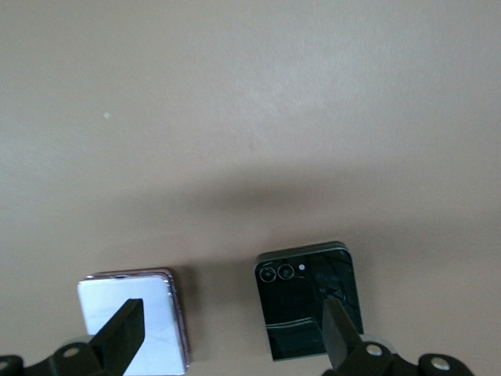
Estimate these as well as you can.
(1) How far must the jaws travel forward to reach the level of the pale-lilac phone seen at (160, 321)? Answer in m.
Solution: about 0.060 m
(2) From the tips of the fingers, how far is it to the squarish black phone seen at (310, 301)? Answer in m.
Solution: about 0.078 m
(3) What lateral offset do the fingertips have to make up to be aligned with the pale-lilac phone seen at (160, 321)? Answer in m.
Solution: 0.059 m left
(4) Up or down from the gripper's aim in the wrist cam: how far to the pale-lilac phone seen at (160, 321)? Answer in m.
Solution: 0.042 m down
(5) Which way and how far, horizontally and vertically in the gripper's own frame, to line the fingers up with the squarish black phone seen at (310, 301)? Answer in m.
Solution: 0.052 m right and 0.023 m down
